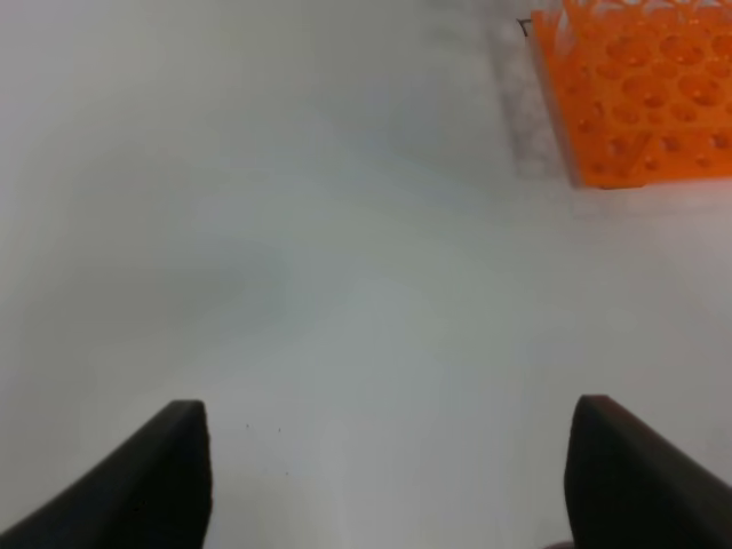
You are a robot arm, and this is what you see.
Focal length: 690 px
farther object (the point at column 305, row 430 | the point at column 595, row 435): point at column 305, row 430
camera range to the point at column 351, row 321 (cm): 38
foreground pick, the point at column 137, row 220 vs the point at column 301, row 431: point at column 301, row 431
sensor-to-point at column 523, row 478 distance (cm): 34
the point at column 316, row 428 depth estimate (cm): 35
